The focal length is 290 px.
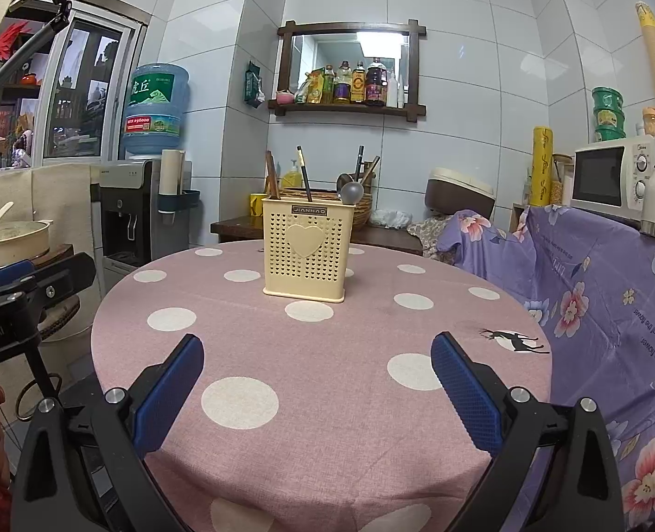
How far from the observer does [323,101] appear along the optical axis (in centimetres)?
117.9

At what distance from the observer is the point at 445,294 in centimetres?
52.2

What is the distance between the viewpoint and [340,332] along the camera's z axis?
0.36 m

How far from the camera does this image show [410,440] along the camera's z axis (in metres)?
0.20

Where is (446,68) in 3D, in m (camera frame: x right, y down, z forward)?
(0.595, -0.955, 1.062)

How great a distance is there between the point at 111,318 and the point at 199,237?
906mm

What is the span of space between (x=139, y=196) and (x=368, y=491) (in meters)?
1.07

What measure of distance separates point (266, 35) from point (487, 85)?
1142mm

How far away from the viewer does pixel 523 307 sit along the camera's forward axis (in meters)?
0.46

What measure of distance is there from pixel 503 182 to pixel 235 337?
4.483 ft

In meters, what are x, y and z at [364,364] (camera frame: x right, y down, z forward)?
(0.041, 0.109, 0.299)

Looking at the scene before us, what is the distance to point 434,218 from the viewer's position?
1.13 meters

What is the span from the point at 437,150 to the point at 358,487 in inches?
53.29

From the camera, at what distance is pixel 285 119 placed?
1323 millimetres

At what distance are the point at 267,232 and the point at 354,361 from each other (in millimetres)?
237

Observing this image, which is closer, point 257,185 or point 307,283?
point 307,283

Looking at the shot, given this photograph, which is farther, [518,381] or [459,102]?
[459,102]

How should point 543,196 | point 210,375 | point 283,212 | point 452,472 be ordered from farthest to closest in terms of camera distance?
1. point 543,196
2. point 283,212
3. point 210,375
4. point 452,472

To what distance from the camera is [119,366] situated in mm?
229

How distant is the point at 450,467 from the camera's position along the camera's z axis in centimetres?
16.2

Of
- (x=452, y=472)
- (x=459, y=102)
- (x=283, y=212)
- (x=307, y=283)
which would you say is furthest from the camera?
(x=459, y=102)

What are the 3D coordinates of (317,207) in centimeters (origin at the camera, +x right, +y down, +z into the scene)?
(-1.4, -8.5, 41.0)

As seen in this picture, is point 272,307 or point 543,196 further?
point 543,196
